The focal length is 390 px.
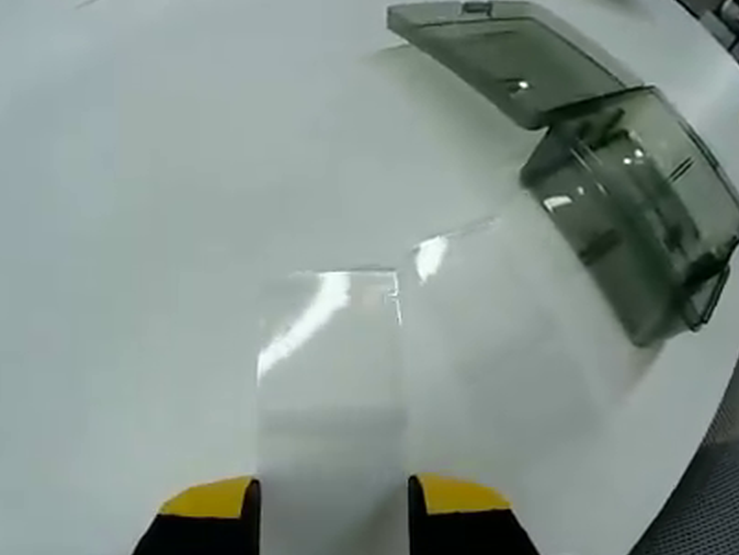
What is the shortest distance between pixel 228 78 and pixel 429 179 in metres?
0.126

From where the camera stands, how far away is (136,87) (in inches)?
7.12

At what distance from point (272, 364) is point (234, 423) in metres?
0.025

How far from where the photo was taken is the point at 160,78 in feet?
0.608

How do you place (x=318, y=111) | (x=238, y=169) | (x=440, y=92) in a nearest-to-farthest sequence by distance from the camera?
(x=238, y=169) < (x=318, y=111) < (x=440, y=92)

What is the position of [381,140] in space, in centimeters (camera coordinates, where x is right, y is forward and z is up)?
(0.7, 18.4, 6.8)

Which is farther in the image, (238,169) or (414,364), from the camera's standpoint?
(238,169)

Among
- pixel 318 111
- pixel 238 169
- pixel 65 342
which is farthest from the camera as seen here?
pixel 318 111

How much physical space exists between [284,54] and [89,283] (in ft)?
0.559

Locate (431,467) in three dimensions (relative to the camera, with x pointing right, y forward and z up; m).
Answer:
(0.024, 0.127, -0.068)

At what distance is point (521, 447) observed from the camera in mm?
135

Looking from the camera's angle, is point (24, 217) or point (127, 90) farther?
point (127, 90)

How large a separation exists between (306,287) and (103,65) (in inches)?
8.60

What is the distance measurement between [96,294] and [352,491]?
0.416ft

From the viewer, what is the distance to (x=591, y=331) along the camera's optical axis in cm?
16.1

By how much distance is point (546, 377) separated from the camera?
0.148 metres

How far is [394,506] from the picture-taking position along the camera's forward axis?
0.391 feet

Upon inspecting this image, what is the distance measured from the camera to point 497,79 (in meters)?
0.177

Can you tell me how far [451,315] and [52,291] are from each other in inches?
6.74

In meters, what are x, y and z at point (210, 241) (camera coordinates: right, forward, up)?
(-0.064, 0.148, 0.015)

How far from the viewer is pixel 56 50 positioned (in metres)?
0.195

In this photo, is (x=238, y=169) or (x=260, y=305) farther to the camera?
(x=238, y=169)

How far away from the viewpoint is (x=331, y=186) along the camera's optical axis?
168 millimetres
